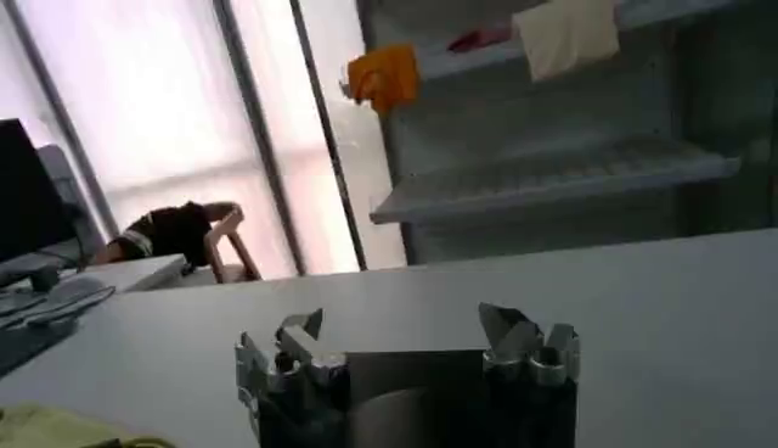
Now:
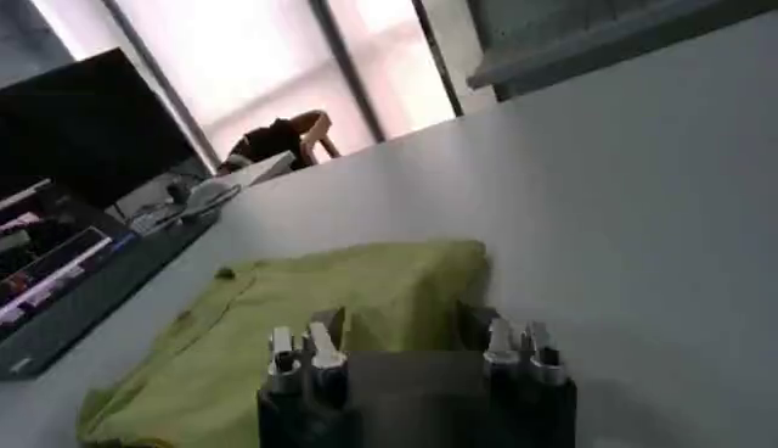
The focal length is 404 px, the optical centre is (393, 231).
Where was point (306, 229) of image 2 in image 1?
[155, 380]
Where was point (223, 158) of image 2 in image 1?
[120, 230]
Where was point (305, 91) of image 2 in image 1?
[224, 180]
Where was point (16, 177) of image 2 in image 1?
out of view
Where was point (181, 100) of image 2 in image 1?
[88, 161]
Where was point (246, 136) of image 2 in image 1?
[150, 214]
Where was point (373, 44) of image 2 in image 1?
[302, 155]
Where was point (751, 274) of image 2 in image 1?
out of view
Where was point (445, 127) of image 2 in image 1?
[323, 283]
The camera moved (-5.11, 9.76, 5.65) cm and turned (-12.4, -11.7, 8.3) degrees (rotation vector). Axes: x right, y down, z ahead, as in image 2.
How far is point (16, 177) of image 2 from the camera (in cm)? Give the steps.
In image 1: out of view, so can't triangulate
Depth by eye ~ 87.1 cm
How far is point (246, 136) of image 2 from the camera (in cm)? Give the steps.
In image 1: (150, 214)
Lens distortion: small
With the camera's turn undone = (150, 214) rotated by (12.4, 11.7, -8.3) degrees = (241, 158)
Shift in y = 158 - 136 = 22 px
Pixels from centre = 158 - 231 = -73 px
Depth = (focal length * move down - pixels from centre * move ahead) / shift = (404 * 9.76 - (-73) * 5.65) / 22 = (3943.04 - (-412.45)) / 22 = 4355.49 / 22 = 198.0 cm
